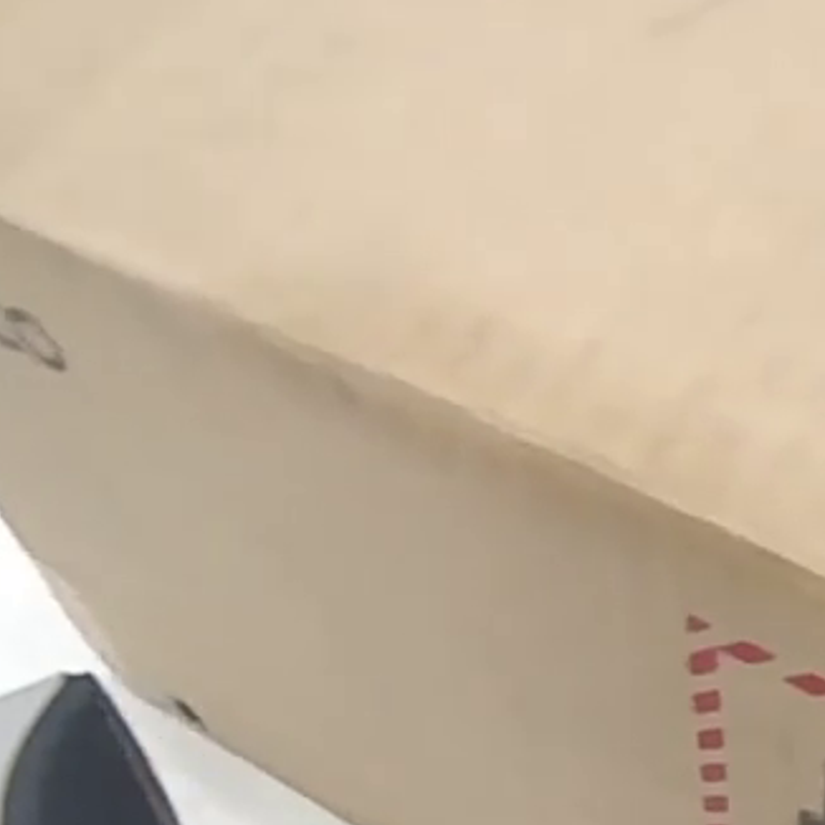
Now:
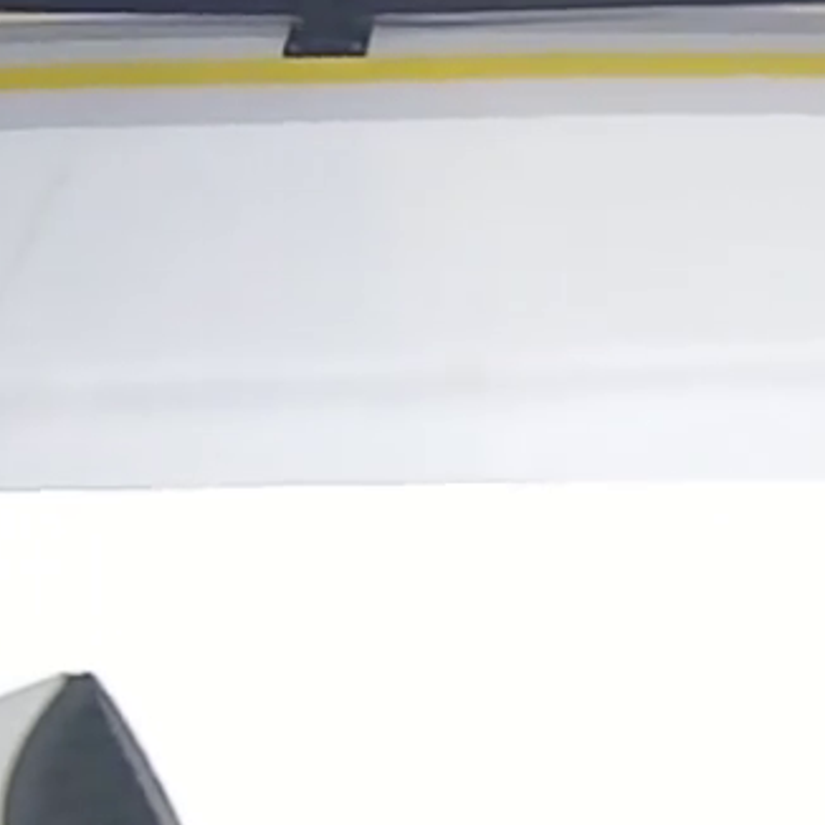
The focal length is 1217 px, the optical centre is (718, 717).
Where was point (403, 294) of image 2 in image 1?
out of view
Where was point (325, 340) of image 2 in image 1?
out of view
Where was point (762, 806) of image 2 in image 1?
out of view
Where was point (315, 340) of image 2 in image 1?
out of view
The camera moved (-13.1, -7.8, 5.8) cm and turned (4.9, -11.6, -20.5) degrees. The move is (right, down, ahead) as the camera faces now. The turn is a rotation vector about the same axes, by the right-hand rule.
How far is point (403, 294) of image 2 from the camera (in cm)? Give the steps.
Same point in image 1: out of view, so can't triangulate
Estimated depth ≈ 155.3 cm
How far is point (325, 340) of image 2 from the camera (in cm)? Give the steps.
Same point in image 1: out of view, so can't triangulate
Estimated depth ≈ 148.2 cm
